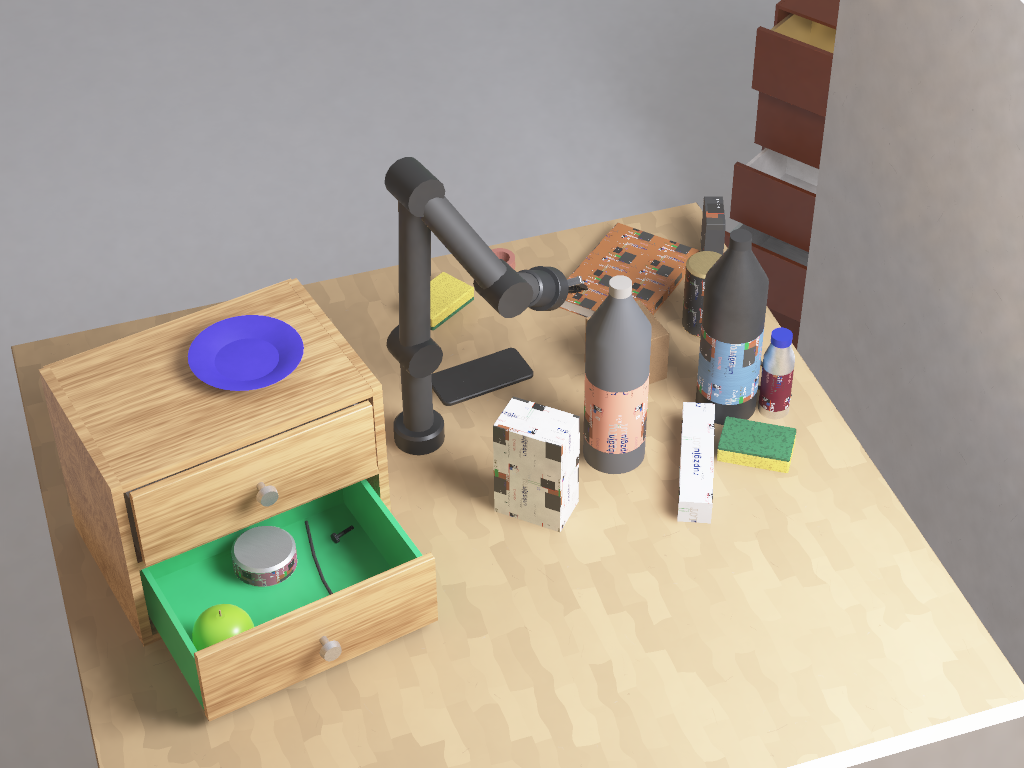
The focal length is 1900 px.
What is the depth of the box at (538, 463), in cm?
255.6
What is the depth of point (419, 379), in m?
2.62
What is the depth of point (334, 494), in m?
2.59
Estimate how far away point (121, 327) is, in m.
2.92
